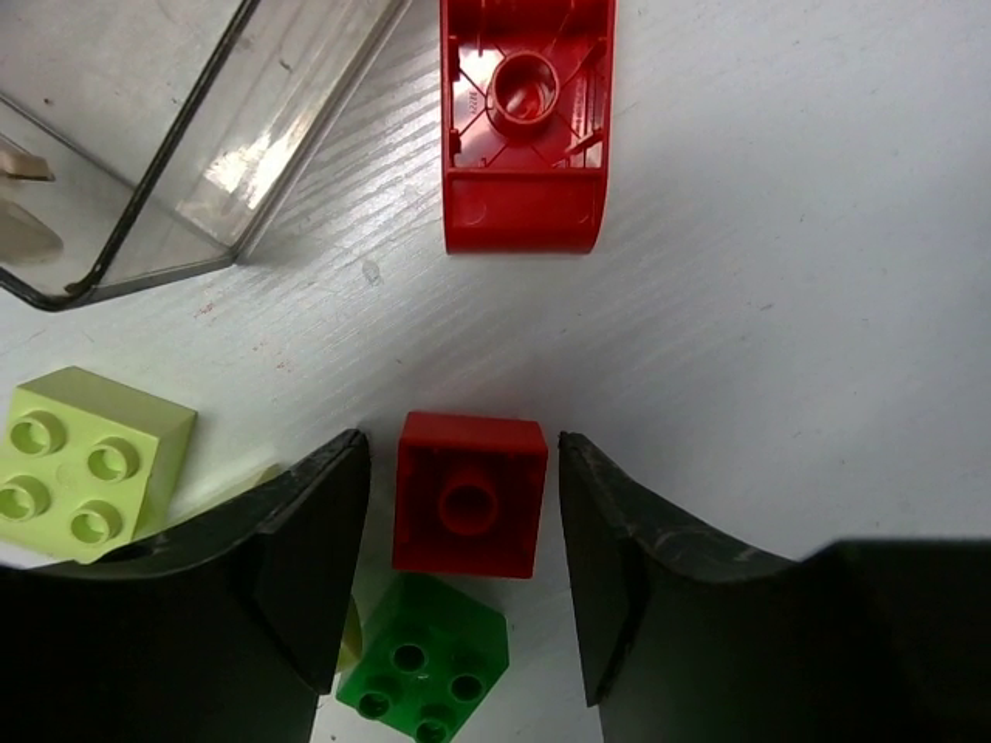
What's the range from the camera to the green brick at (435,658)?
14.4 centimetres
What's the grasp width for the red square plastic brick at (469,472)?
3.2 centimetres
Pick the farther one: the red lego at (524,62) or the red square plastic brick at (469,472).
The red square plastic brick
